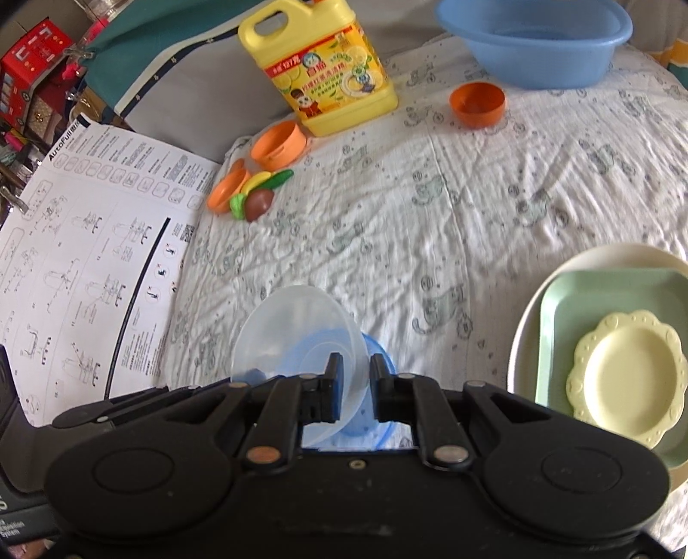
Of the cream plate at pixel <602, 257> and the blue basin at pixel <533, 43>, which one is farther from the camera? the blue basin
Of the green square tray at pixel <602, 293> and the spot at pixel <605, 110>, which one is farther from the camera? the spot at pixel <605, 110>
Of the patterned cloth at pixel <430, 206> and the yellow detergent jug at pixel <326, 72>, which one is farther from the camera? the yellow detergent jug
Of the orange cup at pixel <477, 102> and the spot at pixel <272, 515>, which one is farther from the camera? the orange cup at pixel <477, 102>
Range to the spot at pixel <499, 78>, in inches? 13.0 inches
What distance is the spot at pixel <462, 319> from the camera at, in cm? 24.1 centimeters
